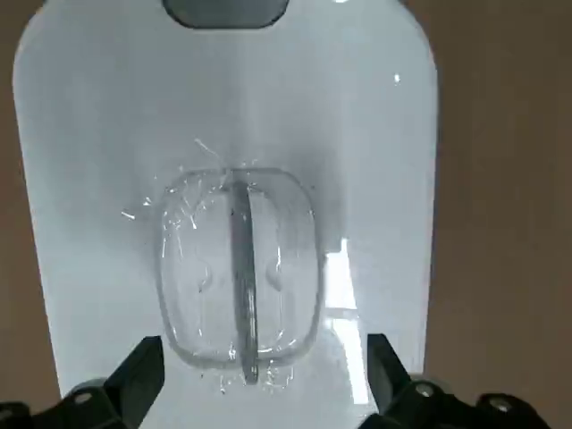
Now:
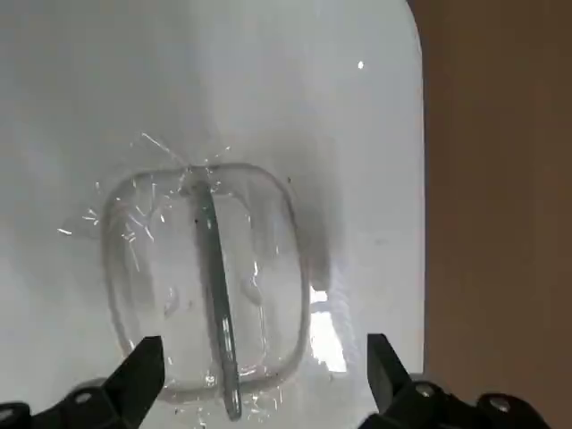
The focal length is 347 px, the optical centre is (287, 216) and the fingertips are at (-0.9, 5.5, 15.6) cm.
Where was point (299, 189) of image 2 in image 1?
[321, 194]
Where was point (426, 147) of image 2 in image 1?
[436, 161]
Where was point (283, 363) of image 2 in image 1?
[297, 345]
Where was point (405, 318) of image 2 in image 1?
[406, 315]
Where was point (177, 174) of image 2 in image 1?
[220, 174]
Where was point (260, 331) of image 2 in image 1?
[279, 314]
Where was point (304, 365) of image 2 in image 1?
[314, 349]
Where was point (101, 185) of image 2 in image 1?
[158, 179]
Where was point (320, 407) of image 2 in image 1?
[326, 388]
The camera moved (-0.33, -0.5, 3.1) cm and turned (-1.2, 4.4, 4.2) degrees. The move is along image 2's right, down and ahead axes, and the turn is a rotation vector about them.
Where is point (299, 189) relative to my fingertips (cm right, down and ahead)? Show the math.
In image 1: (321, 194)
Lens distortion: small
Without the rotation = (321, 194) rotated by (1.2, -4.4, -4.2) degrees = (292, 185)
Disparity in x = 292 - 299 = -7 px, too small to triangulate
Depth ~ 17.8 cm
Right of the camera = (x - centre x) * depth / focal length = (299 - 287) * 17.8 / 347 = 0.6 cm
Down from the camera = (y - centre y) * depth / focal length = (189 - 216) * 17.8 / 347 = -1.4 cm
Offset = (right, down, depth) - fingertips = (0.6, -1.4, 17.8) - (-0.9, 5.5, 15.6) = (1.5, -6.9, 2.2) cm
Between the fingers? no
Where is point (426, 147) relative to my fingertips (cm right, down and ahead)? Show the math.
In image 1: (436, 161)
Lens distortion: small
Without the rotation = (436, 161) rotated by (1.2, -4.4, -4.2) degrees = (401, 146)
Disparity in x = 401 - 426 = -25 px
Pixels from centre = 401 - 287 = 114 px
Depth = (focal length * move right - pixels from centre * move ahead) / disparity = (347 * (-0.33) - 114 * 3.1) / (-25) = (-114.51 - 353.4) / (-25) = -467.91 / (-25) = 18.7 cm
Right of the camera = (x - centre x) * depth / focal length = (426 - 287) * 18.7 / 347 = 7.5 cm
Down from the camera = (y - centre y) * depth / focal length = (147 - 216) * 18.7 / 347 = -3.7 cm
Offset = (right, down, depth) - fingertips = (7.5, -3.7, 18.7) - (-0.9, 5.5, 15.6) = (8.4, -9.2, 3.1) cm
Between the fingers? no
